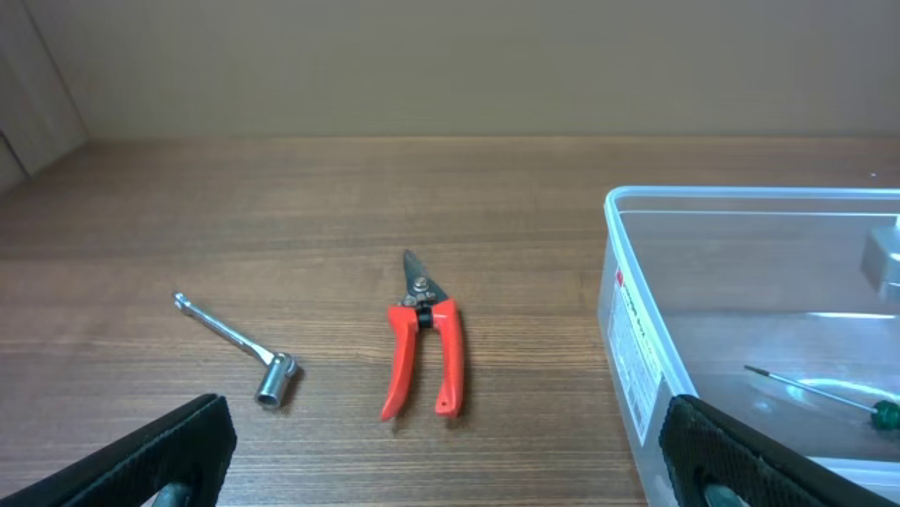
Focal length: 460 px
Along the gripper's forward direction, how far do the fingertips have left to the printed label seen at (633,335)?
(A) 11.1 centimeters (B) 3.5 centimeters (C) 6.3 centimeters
A
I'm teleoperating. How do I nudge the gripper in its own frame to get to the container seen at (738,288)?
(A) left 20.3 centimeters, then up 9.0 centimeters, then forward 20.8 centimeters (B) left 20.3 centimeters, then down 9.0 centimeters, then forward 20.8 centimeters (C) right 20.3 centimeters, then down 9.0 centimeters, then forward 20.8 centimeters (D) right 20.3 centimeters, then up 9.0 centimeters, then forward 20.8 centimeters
C
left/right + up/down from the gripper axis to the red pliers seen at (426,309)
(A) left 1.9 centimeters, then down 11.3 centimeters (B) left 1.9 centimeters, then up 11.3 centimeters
A
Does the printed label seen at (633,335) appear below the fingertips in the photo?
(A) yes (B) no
B
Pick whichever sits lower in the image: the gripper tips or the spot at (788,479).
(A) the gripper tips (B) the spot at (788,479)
B
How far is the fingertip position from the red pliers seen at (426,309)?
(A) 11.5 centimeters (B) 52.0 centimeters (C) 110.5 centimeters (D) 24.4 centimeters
D
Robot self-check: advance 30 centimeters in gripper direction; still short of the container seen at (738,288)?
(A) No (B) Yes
A
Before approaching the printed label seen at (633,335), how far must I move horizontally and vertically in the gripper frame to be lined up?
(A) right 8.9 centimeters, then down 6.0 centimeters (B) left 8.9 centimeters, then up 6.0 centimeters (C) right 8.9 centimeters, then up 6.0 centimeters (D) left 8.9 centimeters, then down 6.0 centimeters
A
